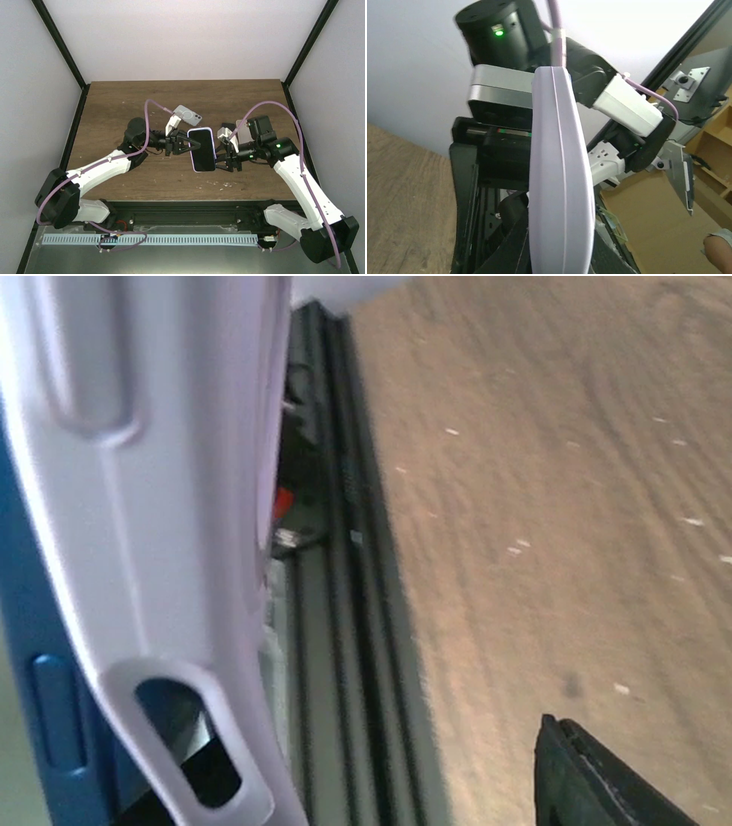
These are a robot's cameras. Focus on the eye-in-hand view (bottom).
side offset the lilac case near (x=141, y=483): 2 centimetres to the left
